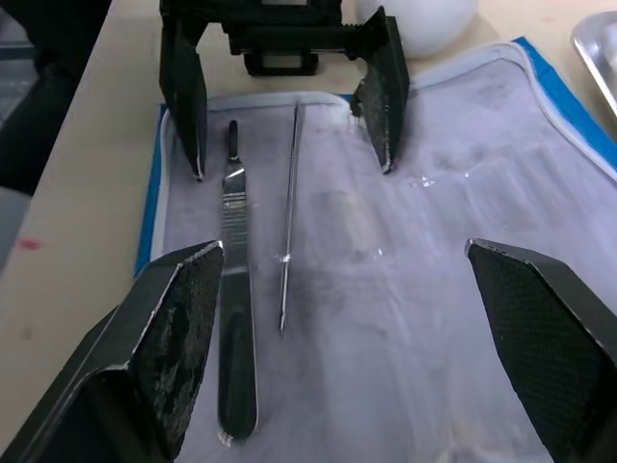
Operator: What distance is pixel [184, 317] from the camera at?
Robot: approx. 7.1cm
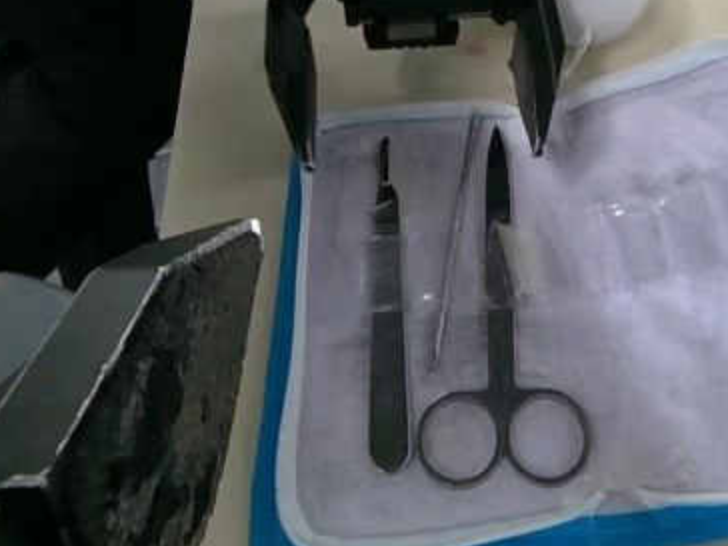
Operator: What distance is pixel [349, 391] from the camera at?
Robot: approx. 21.1cm
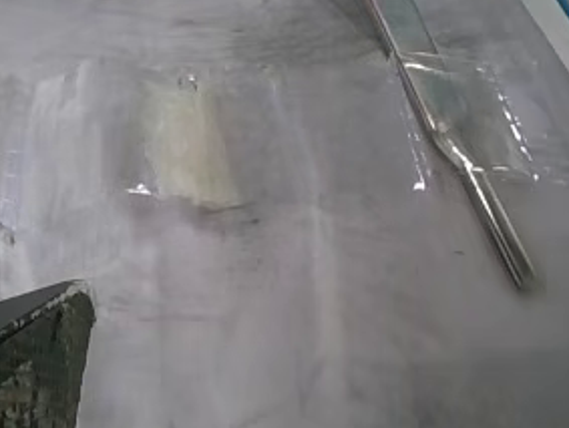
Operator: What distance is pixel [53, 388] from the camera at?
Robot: approx. 8.6cm
